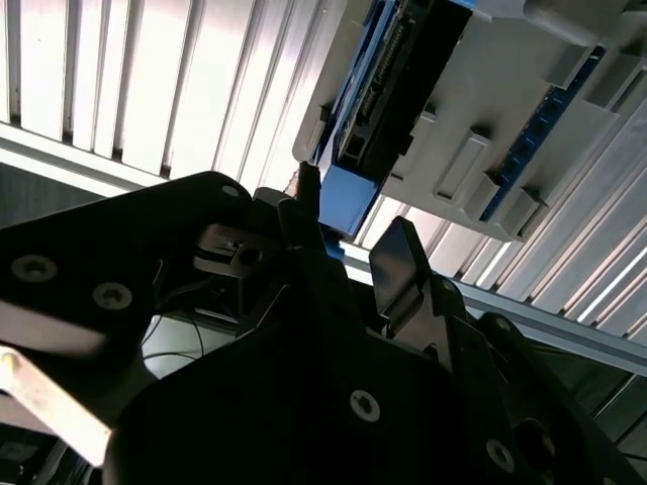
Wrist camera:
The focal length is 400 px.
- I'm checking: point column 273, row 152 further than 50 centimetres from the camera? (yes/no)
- no
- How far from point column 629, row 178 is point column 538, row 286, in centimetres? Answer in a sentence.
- distance from point column 538, row 286 to point column 629, row 178 is roughly 11.9 centimetres
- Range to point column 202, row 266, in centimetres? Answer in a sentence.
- The estimated depth of point column 202, row 266 from the camera is 10.1 centimetres.
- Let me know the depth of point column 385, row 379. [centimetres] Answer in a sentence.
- Point column 385, row 379 is at a depth of 7.0 centimetres.
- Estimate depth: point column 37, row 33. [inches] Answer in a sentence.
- From the lens, point column 37, row 33 is about 10.9 inches away.
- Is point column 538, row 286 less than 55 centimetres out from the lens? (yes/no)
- yes
